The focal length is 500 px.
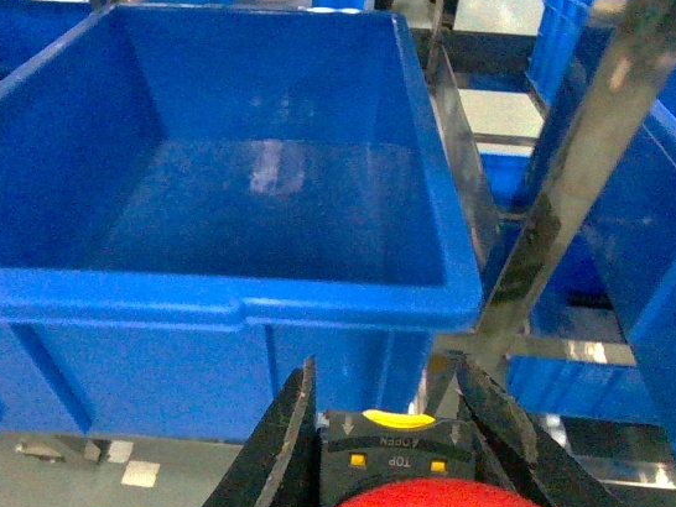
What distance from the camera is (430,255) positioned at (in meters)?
0.295

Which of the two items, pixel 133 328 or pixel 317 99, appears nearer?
pixel 133 328

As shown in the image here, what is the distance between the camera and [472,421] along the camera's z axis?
0.271ft

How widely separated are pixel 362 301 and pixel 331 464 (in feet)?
0.521

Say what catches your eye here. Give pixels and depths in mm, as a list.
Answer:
- empty container [218,303]: 234 mm

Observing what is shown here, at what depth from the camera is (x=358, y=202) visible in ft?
1.978

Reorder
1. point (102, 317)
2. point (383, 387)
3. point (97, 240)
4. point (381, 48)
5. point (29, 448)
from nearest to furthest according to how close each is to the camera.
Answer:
point (102, 317) → point (383, 387) → point (97, 240) → point (381, 48) → point (29, 448)

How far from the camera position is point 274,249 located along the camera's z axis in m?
0.540

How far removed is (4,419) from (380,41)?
0.544 meters

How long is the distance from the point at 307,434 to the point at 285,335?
0.616 feet

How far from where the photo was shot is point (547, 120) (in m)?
0.337

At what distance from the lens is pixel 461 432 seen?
0.274 feet

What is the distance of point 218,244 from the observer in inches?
21.44

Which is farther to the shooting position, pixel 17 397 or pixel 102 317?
pixel 17 397

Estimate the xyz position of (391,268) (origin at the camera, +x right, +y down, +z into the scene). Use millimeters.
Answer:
(50, 15, 467)

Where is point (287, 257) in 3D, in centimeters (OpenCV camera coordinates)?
(-5.3, 0.5, 52.9)

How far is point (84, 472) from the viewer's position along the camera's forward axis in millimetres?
1008

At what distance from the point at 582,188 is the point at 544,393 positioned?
55.1cm
